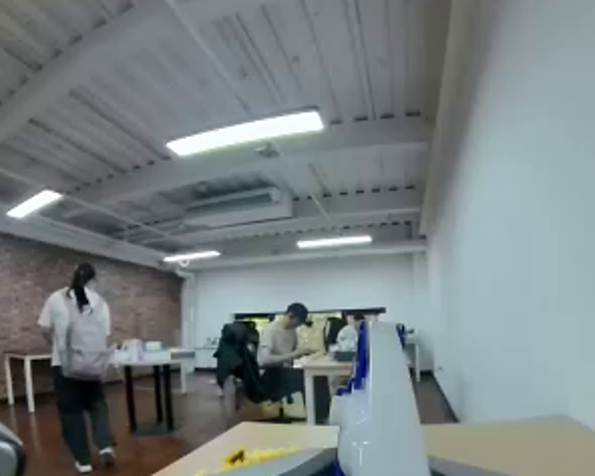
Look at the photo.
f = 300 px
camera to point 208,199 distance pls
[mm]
~4794 millimetres
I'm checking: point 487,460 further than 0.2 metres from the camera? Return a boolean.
true
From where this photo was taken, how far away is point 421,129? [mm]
~3031 millimetres
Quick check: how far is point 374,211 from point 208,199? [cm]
~258.9 centimetres
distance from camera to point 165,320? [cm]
~554.2 centimetres
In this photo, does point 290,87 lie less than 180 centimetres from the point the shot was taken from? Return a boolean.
false
